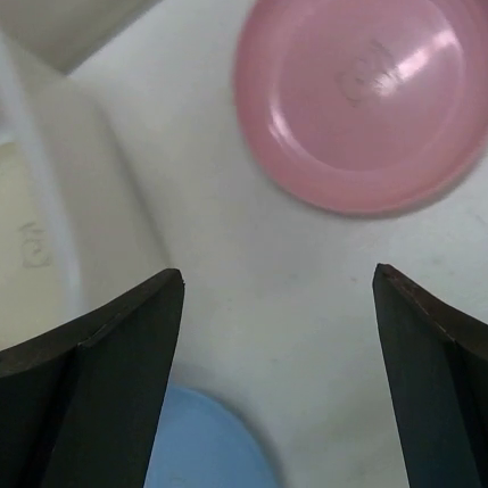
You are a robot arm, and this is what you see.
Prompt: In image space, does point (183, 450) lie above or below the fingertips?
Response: Below.

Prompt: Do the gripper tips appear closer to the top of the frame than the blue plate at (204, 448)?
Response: Yes.

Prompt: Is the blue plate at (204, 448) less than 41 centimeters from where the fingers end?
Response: Yes.

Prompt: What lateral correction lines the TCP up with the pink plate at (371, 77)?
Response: Right: 6.8 centimeters.

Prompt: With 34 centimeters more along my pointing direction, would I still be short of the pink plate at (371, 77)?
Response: No.

